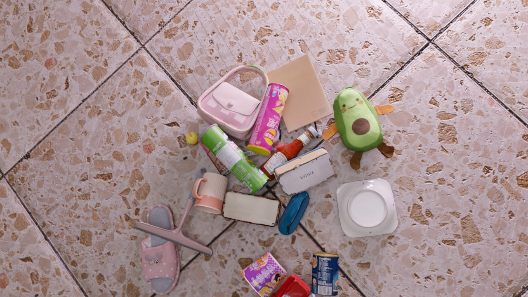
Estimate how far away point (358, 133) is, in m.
1.062
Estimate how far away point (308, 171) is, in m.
1.073
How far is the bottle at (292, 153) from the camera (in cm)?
114.3
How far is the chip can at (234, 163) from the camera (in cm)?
111.2
